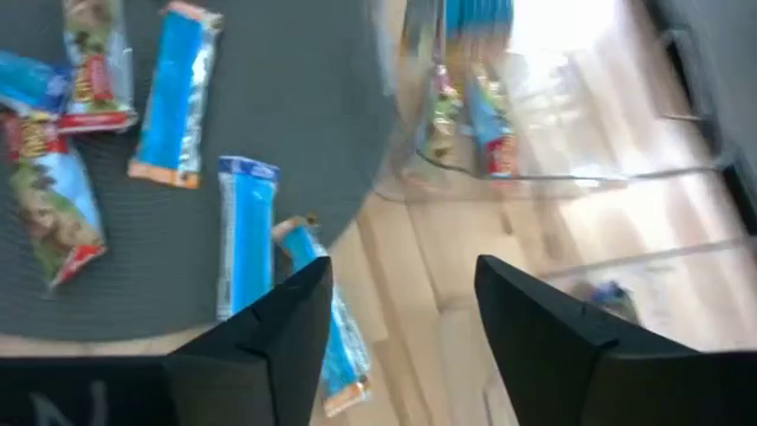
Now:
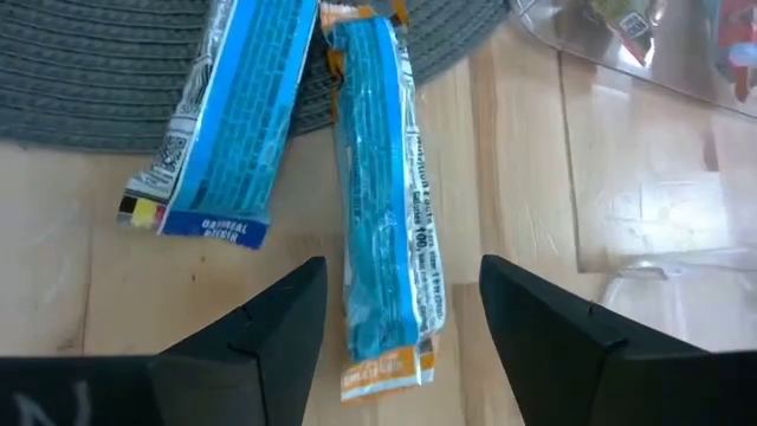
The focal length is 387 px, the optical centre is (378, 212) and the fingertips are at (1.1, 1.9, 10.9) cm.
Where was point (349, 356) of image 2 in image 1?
[326, 395]
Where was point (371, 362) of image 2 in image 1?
[338, 395]
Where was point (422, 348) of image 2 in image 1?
[361, 381]
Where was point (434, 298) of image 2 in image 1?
[361, 355]
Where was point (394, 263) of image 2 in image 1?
[336, 346]
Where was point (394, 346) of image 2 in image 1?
[346, 384]
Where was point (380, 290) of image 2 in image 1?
[332, 362]
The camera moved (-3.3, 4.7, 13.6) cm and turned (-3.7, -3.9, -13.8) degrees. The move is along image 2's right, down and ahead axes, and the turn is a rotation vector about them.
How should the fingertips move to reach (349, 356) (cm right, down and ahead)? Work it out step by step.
In image 1: (326, 395)
Lens distortion: small, but the shift is too small to rely on once the turn is undone
Estimated depth ≈ 12.1 cm
Right of the camera = (x - centre x) · depth / focal length = (349 - 378) · 12.1 / 387 = -0.9 cm
Down from the camera = (y - centre y) · depth / focal length = (356 - 212) · 12.1 / 387 = 4.5 cm
Offset = (right, down, depth) - fingertips = (-0.9, 4.5, 12.1) - (1.1, 1.9, 10.9) = (-2.0, 2.6, 1.2) cm
Between the fingers? no
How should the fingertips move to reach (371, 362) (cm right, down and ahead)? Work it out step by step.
In image 1: (338, 395)
Lens distortion: too large to triangulate
Estimated depth ≈ 12.2 cm
Right of the camera = (x - centre x) · depth / focal length = (371 - 378) · 12.2 / 387 = -0.2 cm
Down from the camera = (y - centre y) · depth / focal length = (362 - 212) · 12.2 / 387 = 4.7 cm
Offset = (right, down, depth) - fingertips = (-0.2, 4.7, 12.2) - (1.1, 1.9, 10.9) = (-1.3, 2.8, 1.3) cm
Between the fingers? no
